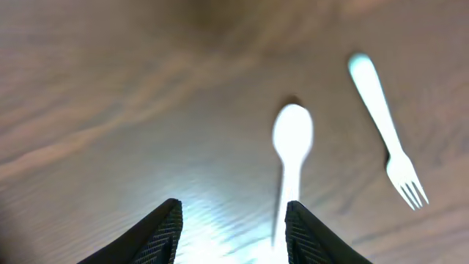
Query: How far must I push the gripper forward so the fingertips line up with the pale plastic utensil near (399, 169) in m?
Result: 0.131 meters
Query: Operator check: the pale plastic utensil near (399, 169) left or right of TCP?
Result: right
